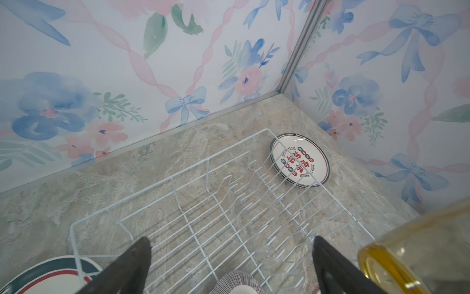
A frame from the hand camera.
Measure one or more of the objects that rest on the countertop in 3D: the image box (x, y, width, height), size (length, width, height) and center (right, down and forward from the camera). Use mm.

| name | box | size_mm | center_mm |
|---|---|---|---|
| white plate with red pattern | [270, 133, 60, 55] | [206, 192, 114] | [213, 18, 519] |

